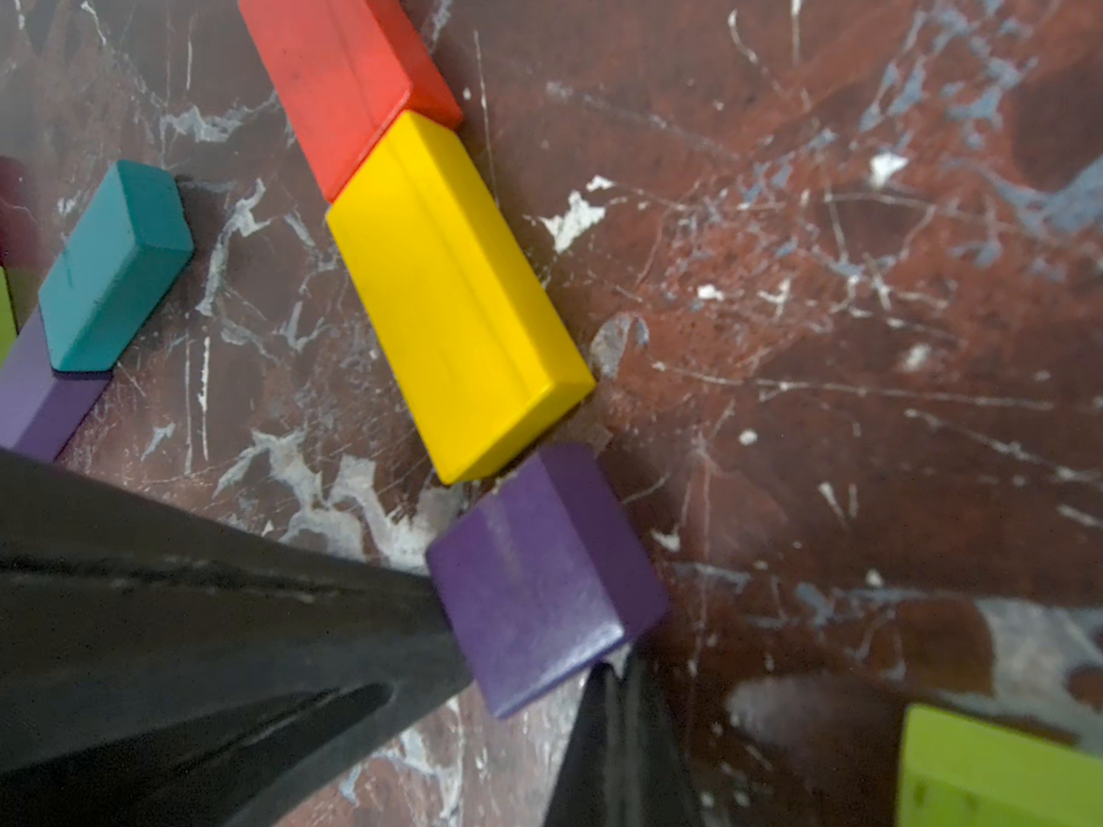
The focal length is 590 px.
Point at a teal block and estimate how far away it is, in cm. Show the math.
Location: (128, 247)
Edges: (57, 369), (171, 177)
Apparent size = sqrt((171 - 57)^2 + (369 - 177)^2) = 223 px
True size ≈ 6.5 cm
Depth = focal length * true size / apparent size = 590 * 6.5 / 223 = 17.2 cm
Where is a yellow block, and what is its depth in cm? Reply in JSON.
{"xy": [483, 356], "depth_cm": 9.8}
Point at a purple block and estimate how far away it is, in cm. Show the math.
Location: (547, 585)
Edges: (450, 622), (629, 525)
Apparent size = sqrt((629 - 450)^2 + (622 - 525)^2) = 204 px
True size ≈ 3.3 cm
Depth = focal length * true size / apparent size = 590 * 3.3 / 204 = 9.5 cm
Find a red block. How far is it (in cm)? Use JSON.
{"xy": [337, 40], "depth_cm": 11.8}
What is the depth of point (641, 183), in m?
0.101
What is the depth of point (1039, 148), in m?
0.074
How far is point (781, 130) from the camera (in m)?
0.090
